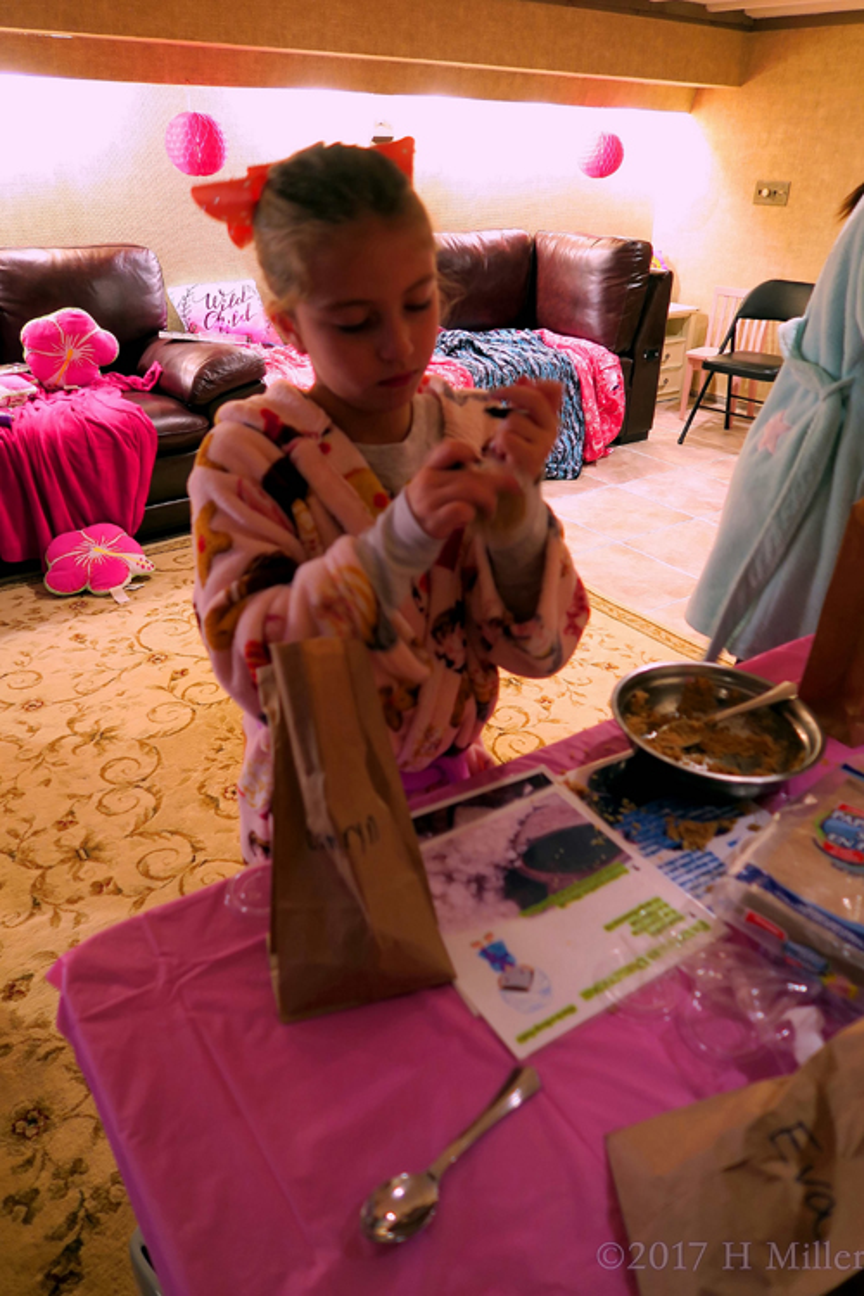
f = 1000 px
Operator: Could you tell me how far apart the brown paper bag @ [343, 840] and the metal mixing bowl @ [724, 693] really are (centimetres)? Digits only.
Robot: 45.3
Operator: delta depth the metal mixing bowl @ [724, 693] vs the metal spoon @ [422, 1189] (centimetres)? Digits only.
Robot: 35.7
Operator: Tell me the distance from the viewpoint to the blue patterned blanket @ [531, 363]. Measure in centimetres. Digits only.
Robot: 343.7
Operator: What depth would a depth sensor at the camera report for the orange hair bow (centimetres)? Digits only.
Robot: 78.5
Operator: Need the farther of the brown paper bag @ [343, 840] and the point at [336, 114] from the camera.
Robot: point at [336, 114]
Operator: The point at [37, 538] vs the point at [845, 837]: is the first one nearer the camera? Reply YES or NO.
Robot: NO.
